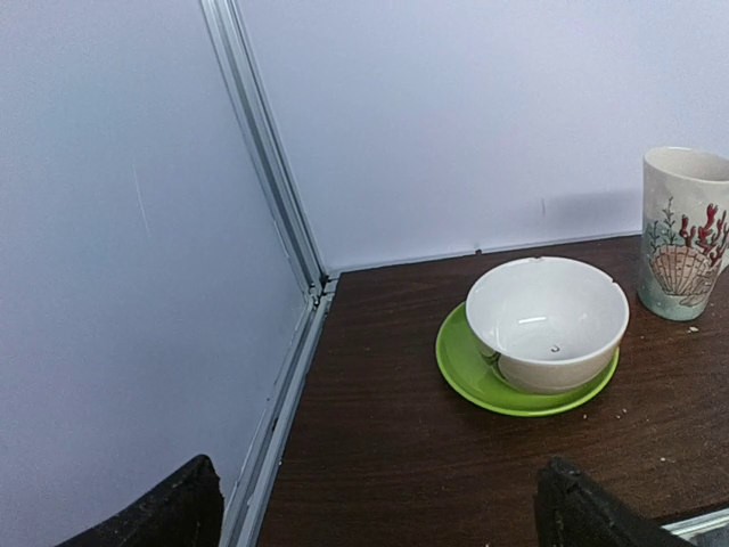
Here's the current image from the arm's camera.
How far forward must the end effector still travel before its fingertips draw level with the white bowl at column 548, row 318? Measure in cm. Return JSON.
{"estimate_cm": 19.3}
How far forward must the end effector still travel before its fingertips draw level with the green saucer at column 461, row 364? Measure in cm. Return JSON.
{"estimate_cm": 18.2}
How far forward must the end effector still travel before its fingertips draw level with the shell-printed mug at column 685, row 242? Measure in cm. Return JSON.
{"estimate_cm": 16.6}
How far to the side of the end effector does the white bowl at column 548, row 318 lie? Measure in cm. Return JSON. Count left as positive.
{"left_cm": -14.0}
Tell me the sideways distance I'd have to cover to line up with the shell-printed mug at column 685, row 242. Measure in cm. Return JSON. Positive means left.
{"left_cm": -24.3}
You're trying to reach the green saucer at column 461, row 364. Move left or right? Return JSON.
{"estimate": "right"}
